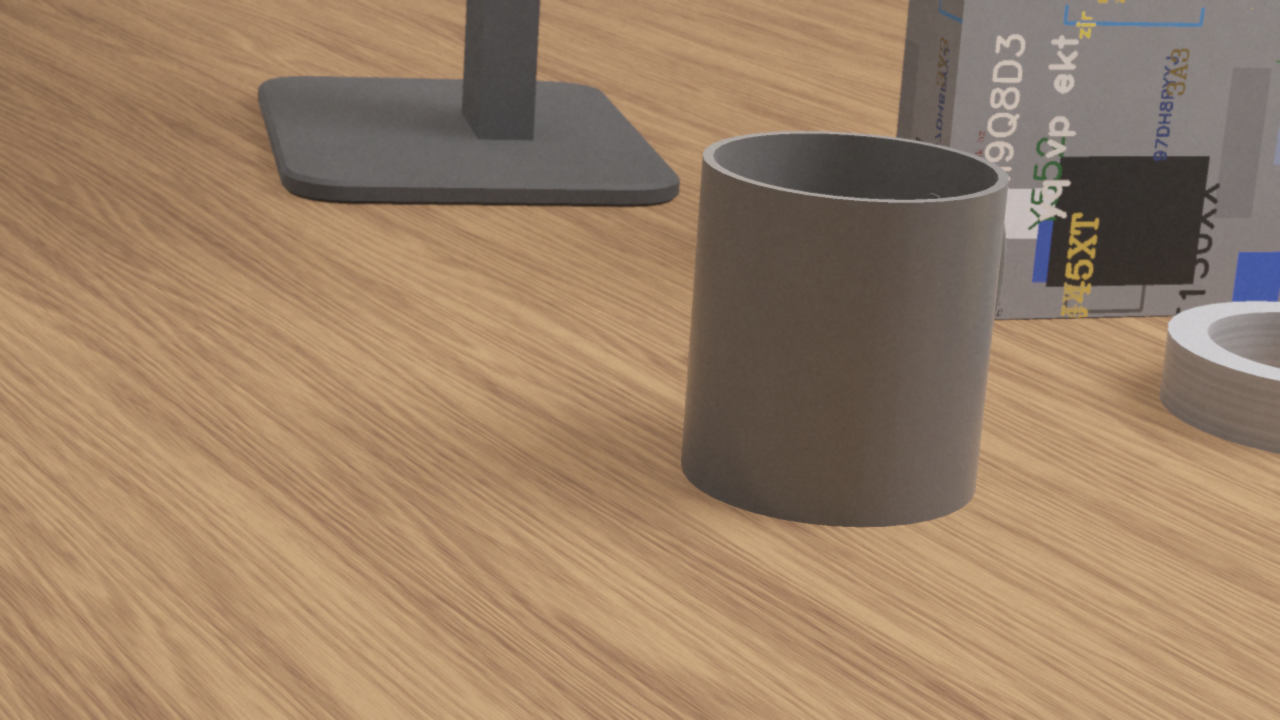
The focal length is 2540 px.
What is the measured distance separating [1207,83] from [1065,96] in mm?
57

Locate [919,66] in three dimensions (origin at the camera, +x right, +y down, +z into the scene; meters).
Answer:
(0.103, -0.108, 0.937)

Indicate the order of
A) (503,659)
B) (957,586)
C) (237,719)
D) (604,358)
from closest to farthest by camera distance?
1. (237,719)
2. (503,659)
3. (957,586)
4. (604,358)

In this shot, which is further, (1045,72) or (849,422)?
(1045,72)

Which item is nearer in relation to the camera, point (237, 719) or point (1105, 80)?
point (237, 719)

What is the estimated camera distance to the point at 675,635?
2.109 ft

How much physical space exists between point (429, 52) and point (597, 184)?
1.110 feet

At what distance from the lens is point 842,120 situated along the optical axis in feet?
4.165

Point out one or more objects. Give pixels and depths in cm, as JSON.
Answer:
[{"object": "mug", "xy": [842, 326], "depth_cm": 70.6}]

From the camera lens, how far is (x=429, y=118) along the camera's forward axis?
116.6 centimetres

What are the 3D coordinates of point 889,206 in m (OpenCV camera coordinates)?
(0.068, -0.042, 0.696)

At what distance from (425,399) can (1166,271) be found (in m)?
0.305

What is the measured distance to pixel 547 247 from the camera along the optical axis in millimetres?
999

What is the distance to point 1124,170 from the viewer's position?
0.933 meters

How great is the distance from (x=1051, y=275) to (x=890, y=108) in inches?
15.01

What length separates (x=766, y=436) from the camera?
72.2cm

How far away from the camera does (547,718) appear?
59.2 centimetres

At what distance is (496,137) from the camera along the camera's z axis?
1132mm
